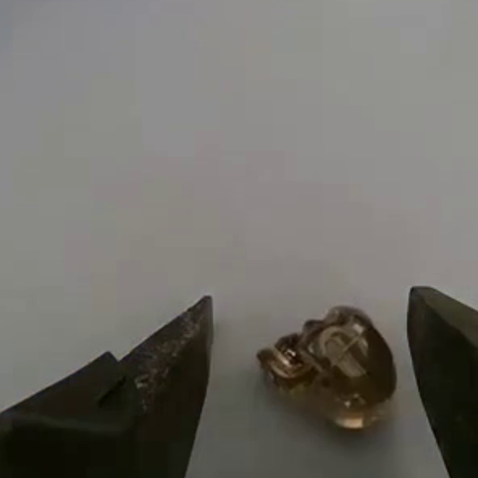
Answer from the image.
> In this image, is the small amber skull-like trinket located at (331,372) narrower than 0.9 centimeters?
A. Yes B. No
B.
